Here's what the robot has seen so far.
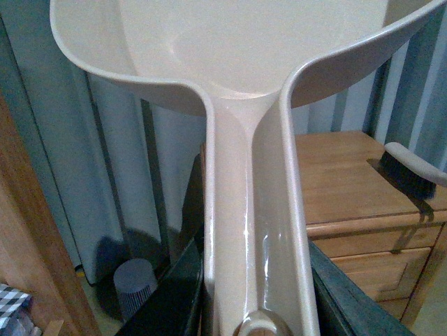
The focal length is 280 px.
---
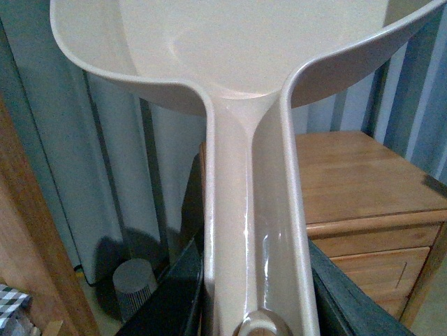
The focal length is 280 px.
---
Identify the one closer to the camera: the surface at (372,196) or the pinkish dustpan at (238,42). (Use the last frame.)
the pinkish dustpan at (238,42)

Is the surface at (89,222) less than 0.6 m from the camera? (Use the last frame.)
no

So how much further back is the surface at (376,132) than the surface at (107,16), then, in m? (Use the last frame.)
0.650 m

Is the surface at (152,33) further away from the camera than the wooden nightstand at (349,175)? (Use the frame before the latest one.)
no

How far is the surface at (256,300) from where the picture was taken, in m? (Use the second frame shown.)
0.084 m

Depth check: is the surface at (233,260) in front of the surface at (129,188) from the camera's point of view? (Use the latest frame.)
yes

